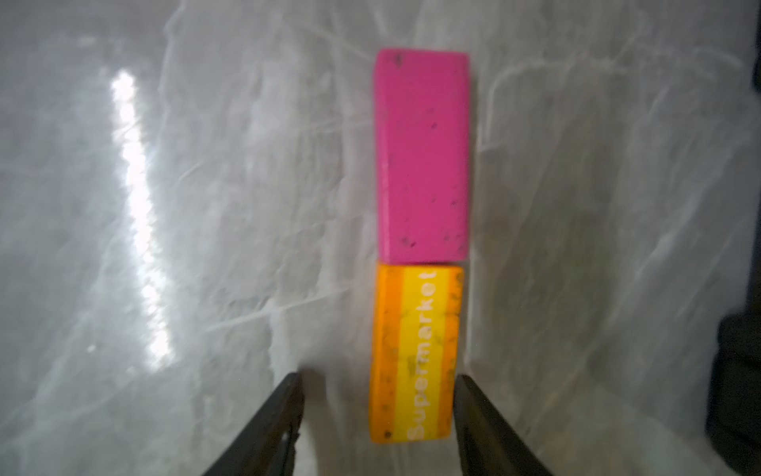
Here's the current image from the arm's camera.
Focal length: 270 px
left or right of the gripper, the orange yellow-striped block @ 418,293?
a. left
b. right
b
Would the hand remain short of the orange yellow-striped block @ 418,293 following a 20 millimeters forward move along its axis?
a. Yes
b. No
b
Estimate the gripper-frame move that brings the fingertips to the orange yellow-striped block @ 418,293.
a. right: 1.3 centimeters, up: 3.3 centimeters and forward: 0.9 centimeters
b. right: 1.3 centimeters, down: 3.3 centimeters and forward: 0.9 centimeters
a
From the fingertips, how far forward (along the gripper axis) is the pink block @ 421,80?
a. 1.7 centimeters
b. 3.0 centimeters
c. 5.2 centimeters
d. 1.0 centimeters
b
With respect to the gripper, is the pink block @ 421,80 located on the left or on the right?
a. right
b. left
a
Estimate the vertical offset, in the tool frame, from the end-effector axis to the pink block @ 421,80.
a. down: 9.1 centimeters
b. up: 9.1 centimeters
b
